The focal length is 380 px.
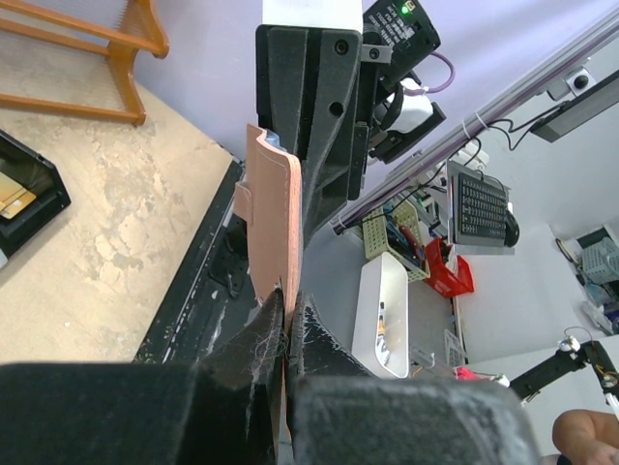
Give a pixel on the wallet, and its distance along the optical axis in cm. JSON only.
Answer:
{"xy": [275, 223], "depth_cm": 12.3}

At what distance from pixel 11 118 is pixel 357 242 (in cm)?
81.2

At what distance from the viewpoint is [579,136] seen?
227.8 centimetres

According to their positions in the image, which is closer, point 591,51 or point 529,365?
point 591,51

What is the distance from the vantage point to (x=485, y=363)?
2.802 meters

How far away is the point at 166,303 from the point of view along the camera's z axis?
1.993 ft

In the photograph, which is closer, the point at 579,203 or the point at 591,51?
the point at 591,51

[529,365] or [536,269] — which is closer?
[529,365]

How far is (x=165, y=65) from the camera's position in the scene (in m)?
0.827

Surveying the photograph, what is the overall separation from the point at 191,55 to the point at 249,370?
88.0 cm

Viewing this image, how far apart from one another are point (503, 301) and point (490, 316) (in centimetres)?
15.1

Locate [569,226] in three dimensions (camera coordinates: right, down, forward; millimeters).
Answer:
(1901, -71, 2777)

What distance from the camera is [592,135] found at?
7.424 feet

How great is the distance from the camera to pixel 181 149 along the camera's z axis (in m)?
0.804

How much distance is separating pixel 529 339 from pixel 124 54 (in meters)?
2.898

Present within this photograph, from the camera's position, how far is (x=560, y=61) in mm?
711

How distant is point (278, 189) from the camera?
0.378 feet

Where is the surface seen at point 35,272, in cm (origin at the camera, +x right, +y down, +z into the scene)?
(-37.3, 4.9, 49.7)
